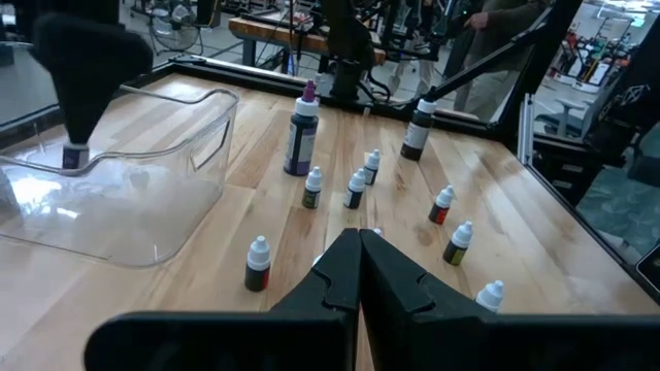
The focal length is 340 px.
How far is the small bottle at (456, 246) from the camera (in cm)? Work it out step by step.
Real span ≈ 4.8 cm
Endpoints: (449, 263), (469, 221)
Span in the image = sqrt((469 - 449)^2 + (263 - 221)^2) = 47 px
Depth = focal length * real span / span in the image = 340 * 4.8 / 47 = 34.7 cm
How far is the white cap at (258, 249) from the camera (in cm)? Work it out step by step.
Real span ≈ 2.6 cm
Endpoints: (258, 236), (258, 270)
Span in the image = 270 - 236 = 34 px
Depth = focal length * real span / span in the image = 340 * 2.6 / 34 = 26.0 cm
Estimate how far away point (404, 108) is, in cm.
71.1
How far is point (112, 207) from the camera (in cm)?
31.4
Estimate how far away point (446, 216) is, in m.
0.418
